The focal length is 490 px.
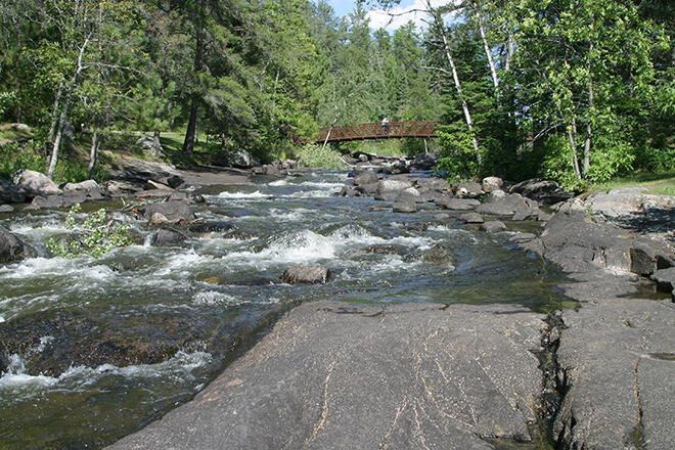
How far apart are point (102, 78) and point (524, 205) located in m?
16.8

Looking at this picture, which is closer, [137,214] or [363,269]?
[363,269]

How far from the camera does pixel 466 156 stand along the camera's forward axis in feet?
80.5

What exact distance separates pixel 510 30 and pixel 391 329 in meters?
17.1

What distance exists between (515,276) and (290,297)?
13.7ft

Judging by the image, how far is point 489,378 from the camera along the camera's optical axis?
15.2 feet

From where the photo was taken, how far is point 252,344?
19.3 ft

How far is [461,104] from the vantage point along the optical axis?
24.3 m

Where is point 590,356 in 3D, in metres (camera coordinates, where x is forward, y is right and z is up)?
(4.77, 2.44, -1.27)

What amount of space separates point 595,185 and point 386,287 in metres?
11.6

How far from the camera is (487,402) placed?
4.33 metres

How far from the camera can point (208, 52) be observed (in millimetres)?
29109

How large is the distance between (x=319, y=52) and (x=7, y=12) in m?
55.8

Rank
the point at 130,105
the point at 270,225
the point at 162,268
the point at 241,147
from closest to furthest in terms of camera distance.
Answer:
the point at 162,268 → the point at 270,225 → the point at 130,105 → the point at 241,147

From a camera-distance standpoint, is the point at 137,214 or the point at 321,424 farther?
the point at 137,214

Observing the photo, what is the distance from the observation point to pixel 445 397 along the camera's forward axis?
437cm

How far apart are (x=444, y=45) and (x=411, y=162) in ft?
65.9

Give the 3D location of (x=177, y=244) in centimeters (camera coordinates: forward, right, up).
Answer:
(1166, -378, -47)

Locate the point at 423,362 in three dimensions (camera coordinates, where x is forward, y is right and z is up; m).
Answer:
(4.82, 0.84, -1.34)

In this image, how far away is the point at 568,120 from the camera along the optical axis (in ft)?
56.1

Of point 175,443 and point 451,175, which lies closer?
point 175,443

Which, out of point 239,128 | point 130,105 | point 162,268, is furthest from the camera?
point 239,128

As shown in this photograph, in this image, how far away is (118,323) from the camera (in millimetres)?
6484
